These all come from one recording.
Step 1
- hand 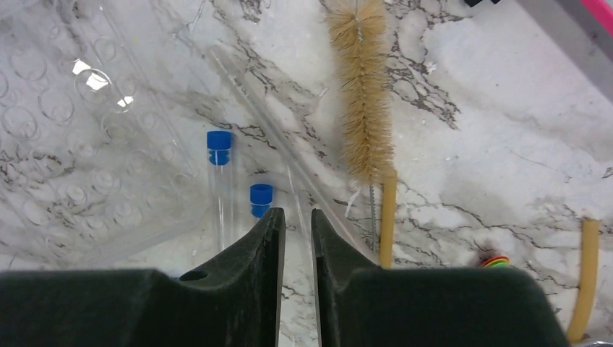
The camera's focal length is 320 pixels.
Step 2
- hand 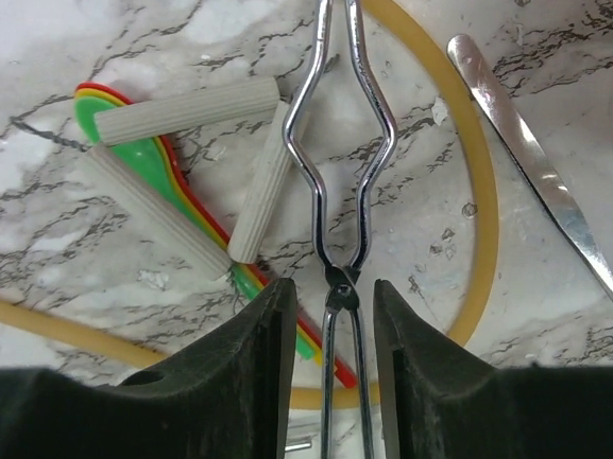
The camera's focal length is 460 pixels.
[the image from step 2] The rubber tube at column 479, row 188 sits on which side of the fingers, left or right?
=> right
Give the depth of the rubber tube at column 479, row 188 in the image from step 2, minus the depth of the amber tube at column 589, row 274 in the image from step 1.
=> -1.7 in
